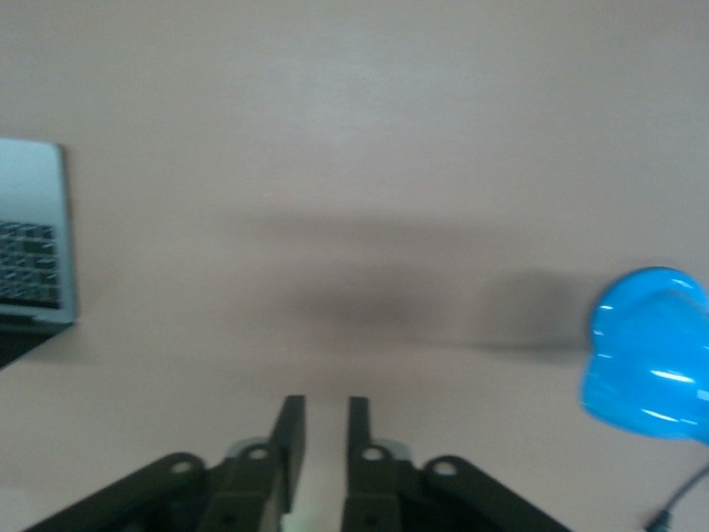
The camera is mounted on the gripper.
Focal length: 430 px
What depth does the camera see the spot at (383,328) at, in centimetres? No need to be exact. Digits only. 53
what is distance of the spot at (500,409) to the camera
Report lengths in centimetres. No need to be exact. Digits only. 56
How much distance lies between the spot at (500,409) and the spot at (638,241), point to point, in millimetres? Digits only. 267
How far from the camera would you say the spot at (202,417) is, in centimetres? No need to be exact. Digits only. 56
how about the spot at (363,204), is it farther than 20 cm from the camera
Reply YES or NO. YES
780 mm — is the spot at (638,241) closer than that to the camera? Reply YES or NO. YES
